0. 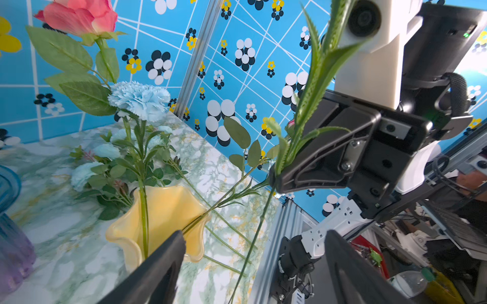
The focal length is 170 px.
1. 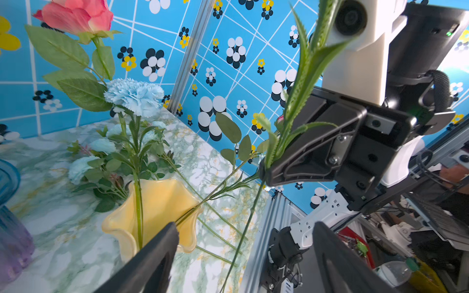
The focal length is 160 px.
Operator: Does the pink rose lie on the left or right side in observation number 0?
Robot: Left.
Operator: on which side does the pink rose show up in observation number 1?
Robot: Left.
